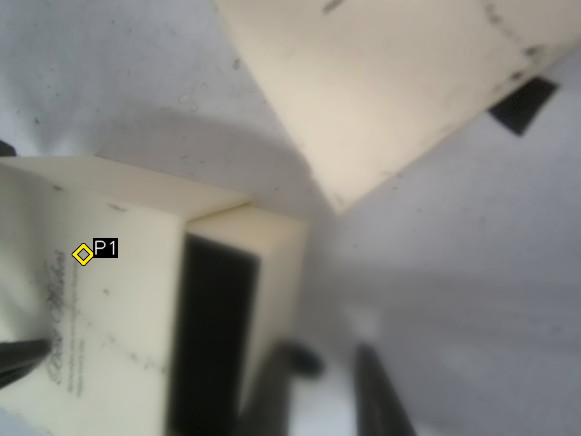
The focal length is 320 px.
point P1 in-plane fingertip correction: 6.8 centimetres to the left; 3.0 centimetres up
